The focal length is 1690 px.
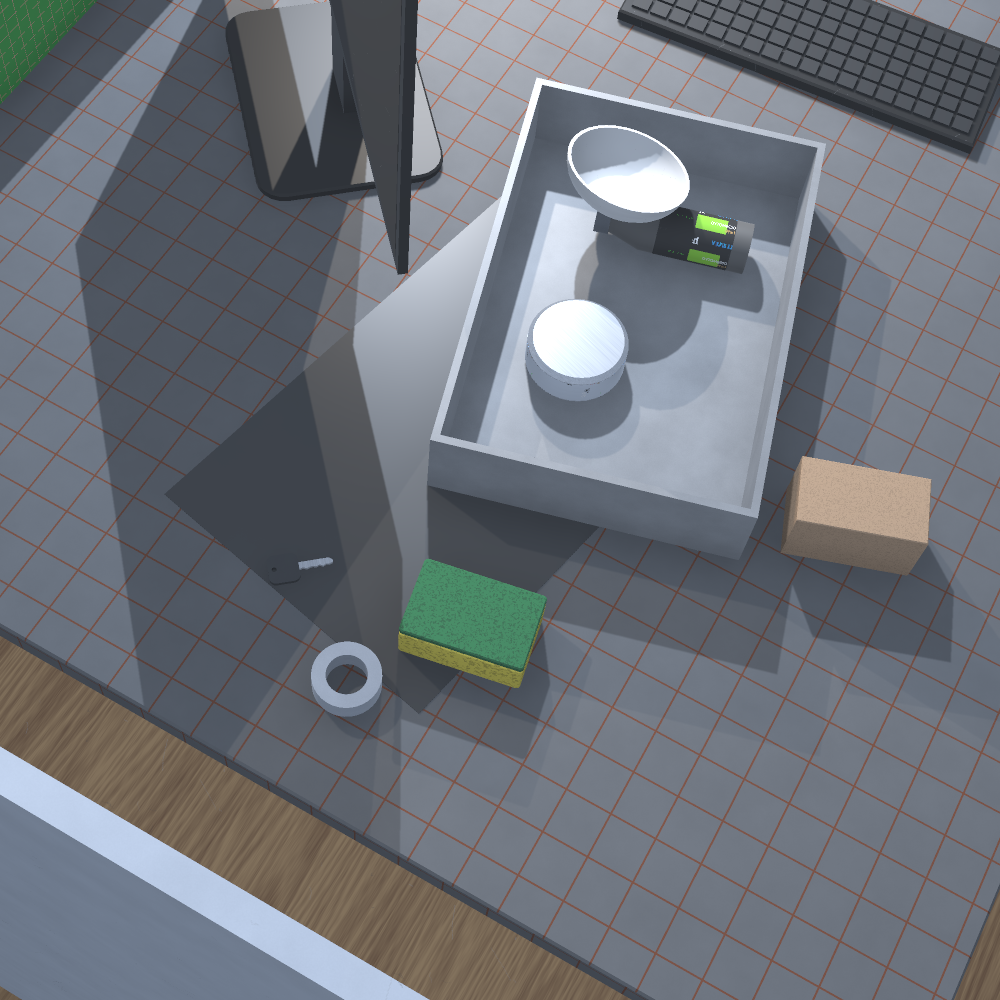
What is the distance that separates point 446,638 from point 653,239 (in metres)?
0.42

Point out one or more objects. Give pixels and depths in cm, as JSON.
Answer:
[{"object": "sponge", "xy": [471, 623], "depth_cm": 127.9}, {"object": "key", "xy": [290, 567], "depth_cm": 133.0}]

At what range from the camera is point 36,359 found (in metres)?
1.41

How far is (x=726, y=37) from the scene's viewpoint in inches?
63.11

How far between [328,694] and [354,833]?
4.11 inches

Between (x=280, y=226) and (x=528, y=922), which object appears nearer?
(x=528, y=922)

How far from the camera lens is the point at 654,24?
161.0cm

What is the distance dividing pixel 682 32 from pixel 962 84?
270mm

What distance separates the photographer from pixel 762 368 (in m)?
1.45

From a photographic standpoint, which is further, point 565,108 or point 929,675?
point 565,108

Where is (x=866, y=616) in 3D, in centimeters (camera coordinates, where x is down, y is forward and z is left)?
(9.3, 135.1, -29.3)

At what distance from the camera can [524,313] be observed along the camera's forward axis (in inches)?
57.38

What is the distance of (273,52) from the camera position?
1565 mm

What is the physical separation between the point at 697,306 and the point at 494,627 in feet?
1.23

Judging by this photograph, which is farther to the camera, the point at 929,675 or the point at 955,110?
the point at 955,110

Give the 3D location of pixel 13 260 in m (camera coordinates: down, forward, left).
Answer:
(-0.206, 1.450, 0.418)

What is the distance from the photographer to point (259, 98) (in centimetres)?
153.8

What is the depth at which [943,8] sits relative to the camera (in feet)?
5.46
